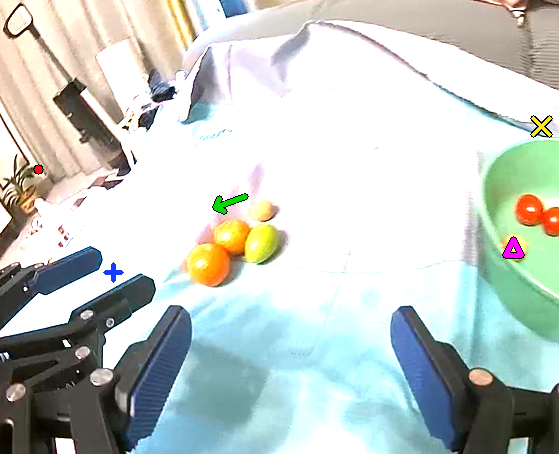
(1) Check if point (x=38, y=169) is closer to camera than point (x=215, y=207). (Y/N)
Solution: N
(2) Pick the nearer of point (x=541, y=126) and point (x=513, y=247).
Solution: point (x=513, y=247)
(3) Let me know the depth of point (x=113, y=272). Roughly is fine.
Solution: 16 in
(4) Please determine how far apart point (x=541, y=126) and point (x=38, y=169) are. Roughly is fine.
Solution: 109 in
